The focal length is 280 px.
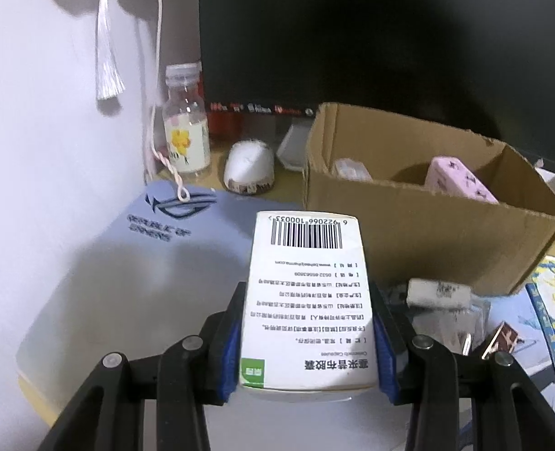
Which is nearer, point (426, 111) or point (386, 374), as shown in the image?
point (386, 374)

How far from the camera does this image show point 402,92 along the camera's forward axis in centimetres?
24.7

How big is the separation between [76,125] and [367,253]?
0.322 meters

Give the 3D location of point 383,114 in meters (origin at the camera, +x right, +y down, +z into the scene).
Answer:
(0.109, -0.116, 0.263)

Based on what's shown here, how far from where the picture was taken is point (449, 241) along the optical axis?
0.548 feet

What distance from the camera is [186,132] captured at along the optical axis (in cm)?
30.6

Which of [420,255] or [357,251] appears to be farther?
[420,255]

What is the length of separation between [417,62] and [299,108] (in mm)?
137

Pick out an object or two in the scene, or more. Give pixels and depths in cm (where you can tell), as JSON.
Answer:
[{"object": "glass bottle", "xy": [184, 133]}, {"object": "open cardboard box", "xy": [425, 211], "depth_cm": 15.6}]

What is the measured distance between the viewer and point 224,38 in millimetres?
242

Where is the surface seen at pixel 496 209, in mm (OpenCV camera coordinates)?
(140, -9, 140)

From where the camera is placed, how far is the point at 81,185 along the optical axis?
0.266 metres

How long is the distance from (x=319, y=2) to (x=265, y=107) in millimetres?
132

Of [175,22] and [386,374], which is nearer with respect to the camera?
[386,374]

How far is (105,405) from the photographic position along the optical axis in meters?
0.050

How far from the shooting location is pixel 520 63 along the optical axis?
176 mm

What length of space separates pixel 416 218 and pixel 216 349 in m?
0.142

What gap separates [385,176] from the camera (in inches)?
12.25
